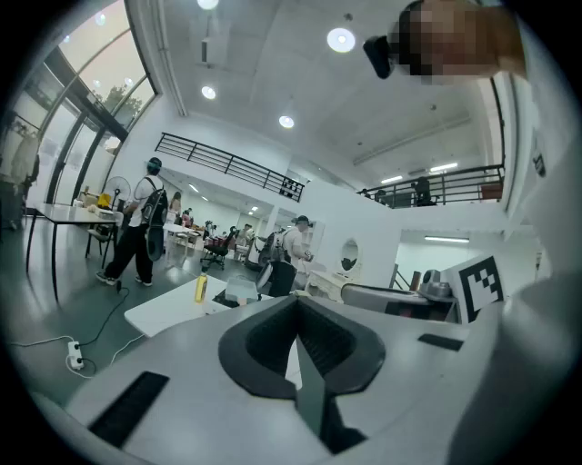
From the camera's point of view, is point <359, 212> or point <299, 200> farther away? point <299, 200>
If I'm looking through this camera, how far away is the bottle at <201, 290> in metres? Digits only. 0.59
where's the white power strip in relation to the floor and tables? The white power strip is on the floor, at the left of the nearest white table.
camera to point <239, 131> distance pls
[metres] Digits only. 4.35
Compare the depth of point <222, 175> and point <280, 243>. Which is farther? point <222, 175>
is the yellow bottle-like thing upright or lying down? upright
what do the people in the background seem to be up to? standing or walking around a workspace
